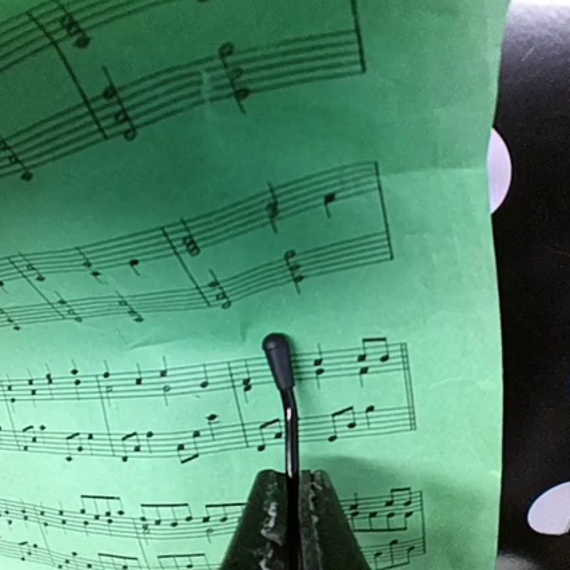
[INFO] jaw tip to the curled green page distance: 8 cm
